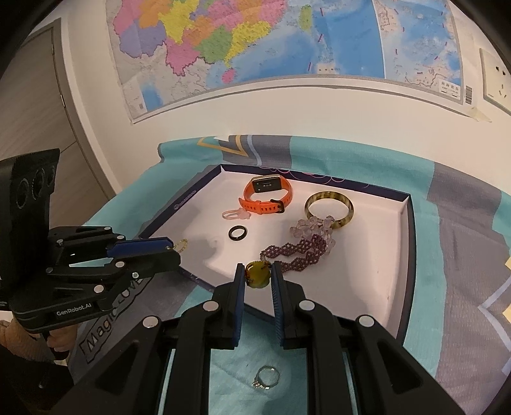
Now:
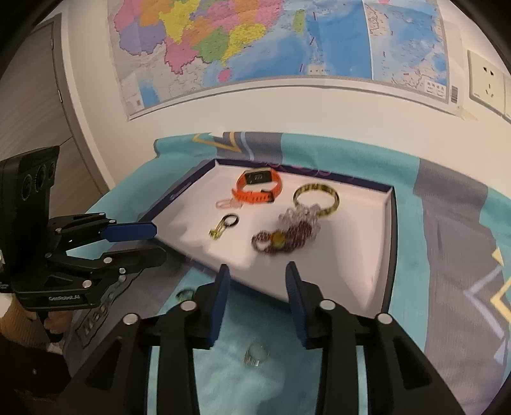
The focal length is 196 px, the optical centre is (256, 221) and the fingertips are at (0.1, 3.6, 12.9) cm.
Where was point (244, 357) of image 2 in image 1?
[254, 381]
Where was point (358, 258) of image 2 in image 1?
[374, 274]
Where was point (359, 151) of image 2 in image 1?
[372, 155]
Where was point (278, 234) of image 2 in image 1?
[289, 248]
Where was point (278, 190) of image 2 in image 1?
[288, 199]
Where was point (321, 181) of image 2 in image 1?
[334, 189]
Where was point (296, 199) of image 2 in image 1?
[308, 209]
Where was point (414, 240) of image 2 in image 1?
[430, 252]
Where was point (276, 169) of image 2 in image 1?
[285, 176]
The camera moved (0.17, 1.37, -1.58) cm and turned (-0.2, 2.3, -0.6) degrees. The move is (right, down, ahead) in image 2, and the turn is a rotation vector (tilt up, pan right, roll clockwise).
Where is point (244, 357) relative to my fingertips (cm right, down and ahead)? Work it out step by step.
In image 1: (254, 381)
Lens distortion: too large to triangulate
Depth ~ 13.1 cm
Right of the camera ~ -0.9 cm
Down from the camera ~ 11.0 cm
From the fingertips = (right, down, depth) - fingertips = (-0.9, 11.0, 13.1) - (0.1, 3.6, 12.9) = (-1.0, 7.4, 0.2) cm
Between the fingers? no
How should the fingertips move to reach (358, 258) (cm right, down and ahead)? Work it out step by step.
In image 1: (374, 274)
Lens distortion: too large to triangulate
Depth ~ 17.9 cm
Right of the camera ~ 10.4 cm
Down from the camera ~ 3.8 cm
From the fingertips = (right, down, depth) - fingertips = (10.4, 3.8, 17.9) - (0.1, 3.6, 12.9) = (10.3, 0.2, 5.0) cm
Between the fingers? no
